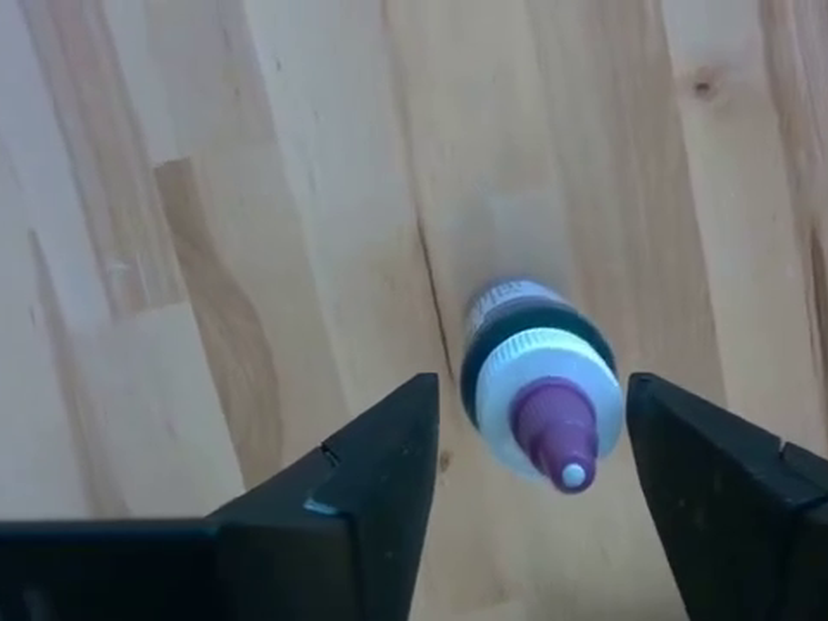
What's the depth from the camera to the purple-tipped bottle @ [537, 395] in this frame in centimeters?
9.8 centimetres
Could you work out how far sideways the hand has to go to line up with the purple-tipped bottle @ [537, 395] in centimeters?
0.3 centimetres to the left
